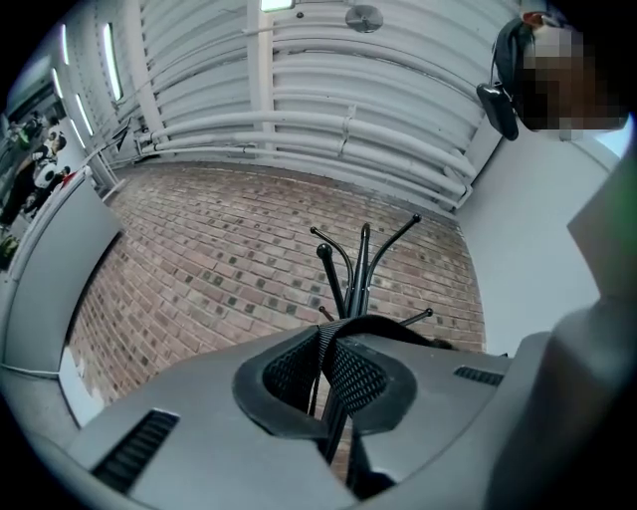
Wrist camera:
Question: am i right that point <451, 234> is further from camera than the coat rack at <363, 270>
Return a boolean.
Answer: True

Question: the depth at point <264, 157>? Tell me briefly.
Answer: 47.5 inches from the camera.

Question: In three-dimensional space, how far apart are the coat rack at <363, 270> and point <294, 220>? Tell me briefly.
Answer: Roughly 23.4 inches.

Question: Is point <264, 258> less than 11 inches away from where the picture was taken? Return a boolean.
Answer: False

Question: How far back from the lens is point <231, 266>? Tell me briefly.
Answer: Around 25.8 inches.

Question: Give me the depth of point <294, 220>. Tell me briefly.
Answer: 33.5 inches.

